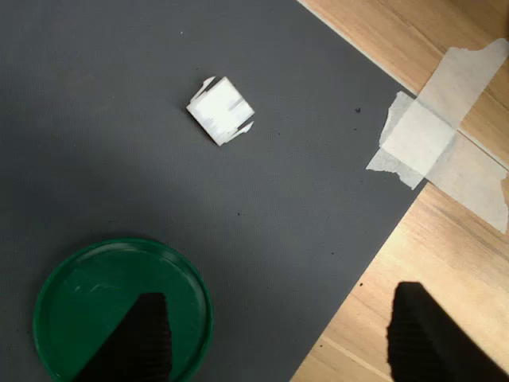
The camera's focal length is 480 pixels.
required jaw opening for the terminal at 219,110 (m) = 0.03
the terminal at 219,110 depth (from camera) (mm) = 241
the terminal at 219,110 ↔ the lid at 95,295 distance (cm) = 11
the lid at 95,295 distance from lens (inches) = 10
